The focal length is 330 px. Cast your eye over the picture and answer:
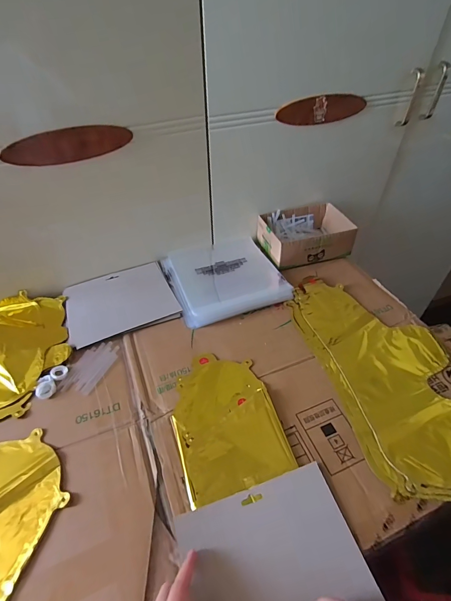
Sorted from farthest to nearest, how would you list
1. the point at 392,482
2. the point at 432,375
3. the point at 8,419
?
the point at 432,375 > the point at 8,419 > the point at 392,482

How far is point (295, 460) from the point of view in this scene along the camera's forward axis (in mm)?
440

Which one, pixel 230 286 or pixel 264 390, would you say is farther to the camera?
pixel 230 286

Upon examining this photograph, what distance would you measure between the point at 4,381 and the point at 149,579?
357 mm

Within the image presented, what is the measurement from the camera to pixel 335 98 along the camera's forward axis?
621mm

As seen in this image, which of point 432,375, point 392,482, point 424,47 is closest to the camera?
point 392,482

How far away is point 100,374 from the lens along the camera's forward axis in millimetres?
538

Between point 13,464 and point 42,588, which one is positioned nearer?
point 42,588

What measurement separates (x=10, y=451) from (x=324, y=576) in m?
0.424

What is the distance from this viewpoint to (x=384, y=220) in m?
1.259

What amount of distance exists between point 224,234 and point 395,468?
540 mm

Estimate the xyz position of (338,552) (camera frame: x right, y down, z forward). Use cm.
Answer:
(12.7, 28.3, 36.8)

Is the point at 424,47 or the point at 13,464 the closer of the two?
the point at 13,464

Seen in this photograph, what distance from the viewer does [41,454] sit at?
1.471 feet

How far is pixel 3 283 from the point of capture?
0.619 m

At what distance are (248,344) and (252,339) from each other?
1.4 centimetres

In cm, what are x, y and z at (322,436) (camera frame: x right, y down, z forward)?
(13.9, 19.4, 46.6)

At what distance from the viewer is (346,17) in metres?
0.721

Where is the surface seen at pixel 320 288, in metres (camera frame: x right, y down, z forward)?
(0.192, -0.025, 0.662)

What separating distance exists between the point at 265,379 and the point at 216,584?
0.861 feet

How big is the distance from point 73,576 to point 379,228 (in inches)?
53.34

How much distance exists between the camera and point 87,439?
462mm

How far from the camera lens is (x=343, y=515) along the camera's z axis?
15.67 inches
